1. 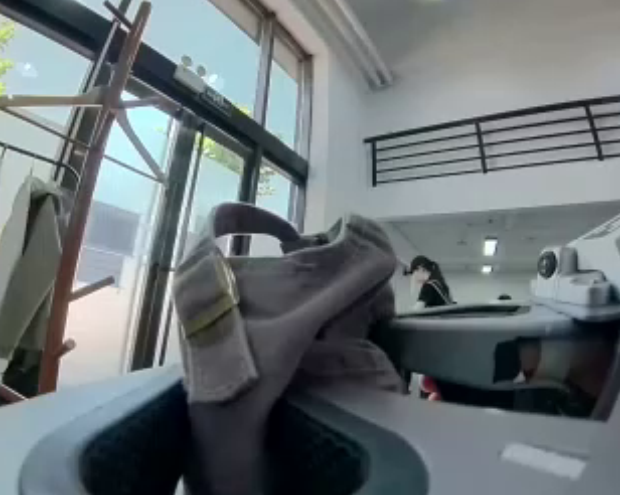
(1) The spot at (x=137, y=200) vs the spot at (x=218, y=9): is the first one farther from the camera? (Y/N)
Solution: N.
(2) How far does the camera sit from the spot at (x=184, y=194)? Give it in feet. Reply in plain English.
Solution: Roughly 6.8 feet from the viewpoint.
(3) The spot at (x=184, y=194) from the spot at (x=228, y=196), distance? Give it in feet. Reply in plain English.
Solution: Straight line: 1.6 feet.
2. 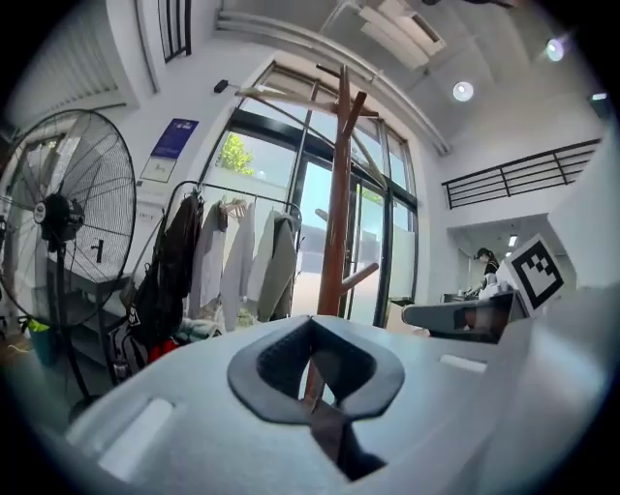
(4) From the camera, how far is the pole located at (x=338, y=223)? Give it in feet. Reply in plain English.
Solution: Maybe 0.7 feet.
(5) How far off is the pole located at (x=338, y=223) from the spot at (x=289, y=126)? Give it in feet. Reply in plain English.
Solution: 6.5 feet or so.
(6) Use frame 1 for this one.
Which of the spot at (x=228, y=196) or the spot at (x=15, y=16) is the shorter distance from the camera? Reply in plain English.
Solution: The spot at (x=15, y=16), it seems.
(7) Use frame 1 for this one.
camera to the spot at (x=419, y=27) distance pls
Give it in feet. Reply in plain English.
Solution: I'd estimate 14.9 feet.
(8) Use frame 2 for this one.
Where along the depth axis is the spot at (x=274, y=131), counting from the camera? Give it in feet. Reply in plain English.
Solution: The camera is 4.7 feet from the spot at (x=274, y=131).
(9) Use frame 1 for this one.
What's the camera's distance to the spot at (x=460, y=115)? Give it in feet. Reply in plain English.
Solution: About 13.7 feet.
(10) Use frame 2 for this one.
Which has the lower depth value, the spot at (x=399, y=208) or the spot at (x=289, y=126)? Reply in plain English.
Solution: The spot at (x=289, y=126), I think.
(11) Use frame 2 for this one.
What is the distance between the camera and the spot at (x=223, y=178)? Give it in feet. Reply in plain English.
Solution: That's 4.2 feet.
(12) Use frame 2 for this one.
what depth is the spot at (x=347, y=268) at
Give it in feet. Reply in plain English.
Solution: Somewhere near 5.7 feet.
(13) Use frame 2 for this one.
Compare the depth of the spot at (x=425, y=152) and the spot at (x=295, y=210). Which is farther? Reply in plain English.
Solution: Probably the spot at (x=425, y=152).
